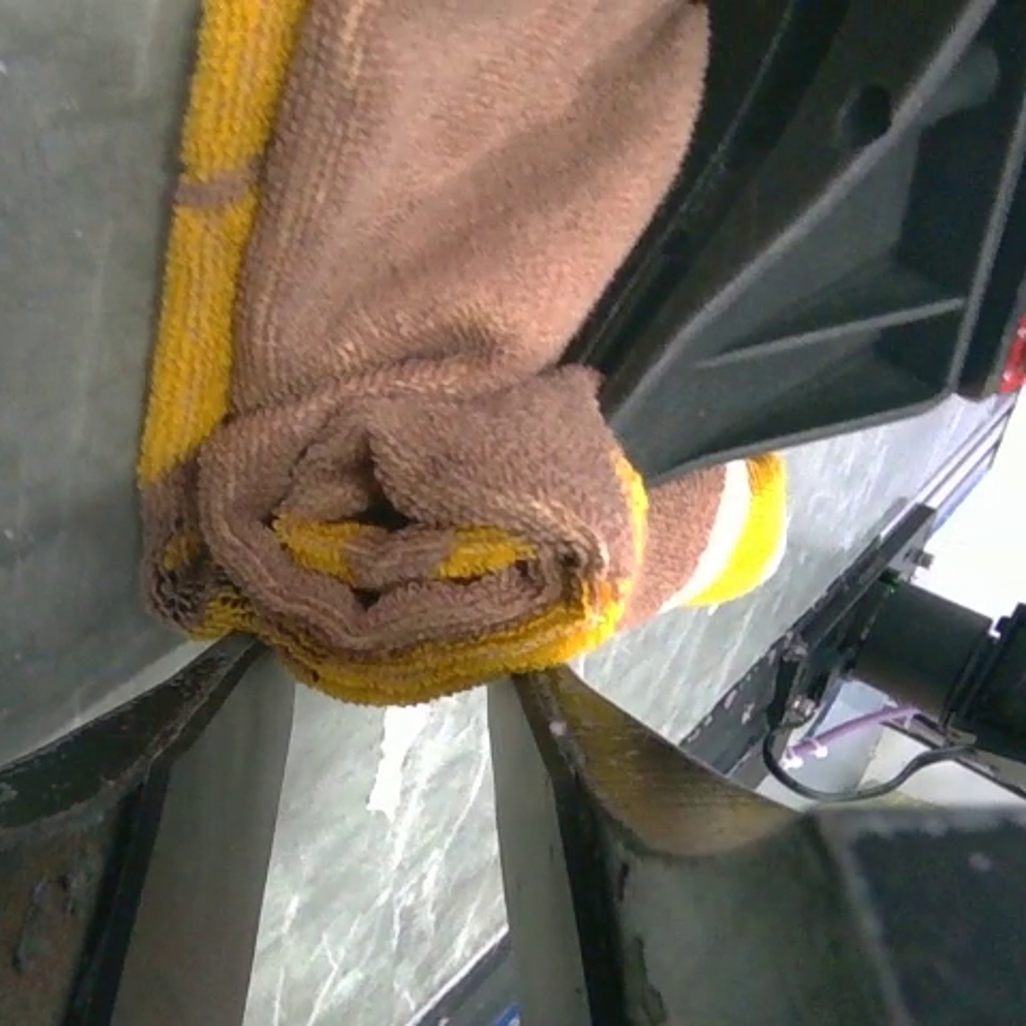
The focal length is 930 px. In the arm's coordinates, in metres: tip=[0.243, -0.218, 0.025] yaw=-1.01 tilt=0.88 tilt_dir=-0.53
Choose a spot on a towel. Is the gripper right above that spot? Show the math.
Towel: at (405, 518)
Going straight down, the gripper lands at: (293, 571)
Offset right in the picture ~ -0.007 m (measured parallel to the ground, though from here the point appears right of the landing spot)
Offset up in the picture ~ 0.028 m
Picture right, in the arm's axes = (cos(yaw), sin(yaw)) = (cos(-1.01), sin(-1.01)) = (0.532, -0.847)
Picture up, in the arm's axes = (-sin(yaw), cos(yaw)) = (0.847, 0.532)
Move = offset right * picture right + offset up * picture up = -0.007 * (0.532, -0.847) + 0.028 * (0.847, 0.532) = (0.020, 0.021) m
Goal = tip + move = (0.243, -0.218) + (0.020, 0.021) = (0.263, -0.197) m
Length of the move = sqrt(0.020**2 + 0.021**2) = 0.029 m
Lined up (within 0.02 m)? 0.029 >= 0.02, so no
